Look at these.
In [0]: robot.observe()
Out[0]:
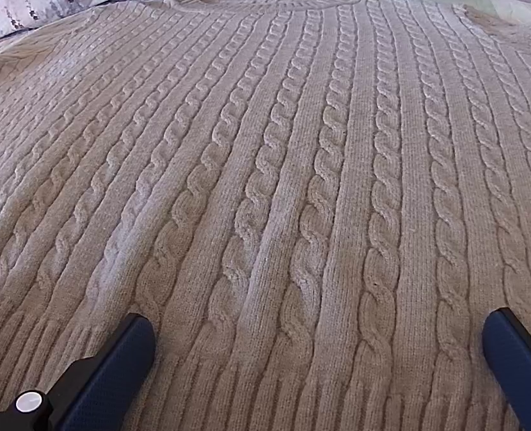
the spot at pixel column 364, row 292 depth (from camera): 11 cm.
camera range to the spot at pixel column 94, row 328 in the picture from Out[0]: 11 cm.
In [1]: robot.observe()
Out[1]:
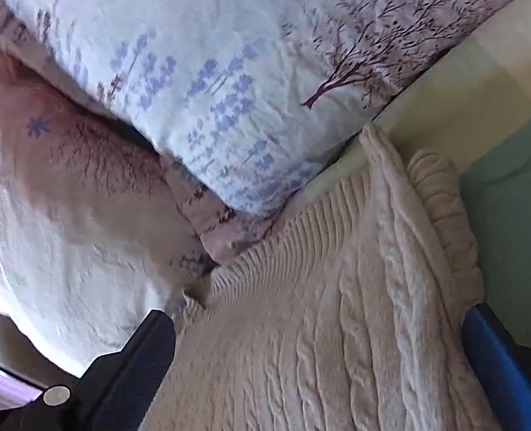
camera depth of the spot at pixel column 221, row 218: 36 cm.
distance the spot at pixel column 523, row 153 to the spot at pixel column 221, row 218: 27 cm.
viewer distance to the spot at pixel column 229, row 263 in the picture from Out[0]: 12 cm.
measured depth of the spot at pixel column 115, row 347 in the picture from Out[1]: 49 cm.
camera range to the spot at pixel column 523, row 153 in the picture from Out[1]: 14 cm.
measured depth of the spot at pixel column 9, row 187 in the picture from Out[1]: 33 cm.
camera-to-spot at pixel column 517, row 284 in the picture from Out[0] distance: 11 cm.
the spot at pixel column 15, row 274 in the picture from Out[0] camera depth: 13 cm.
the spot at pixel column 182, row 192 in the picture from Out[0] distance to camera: 15 cm.
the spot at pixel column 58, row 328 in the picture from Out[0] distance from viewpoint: 11 cm.
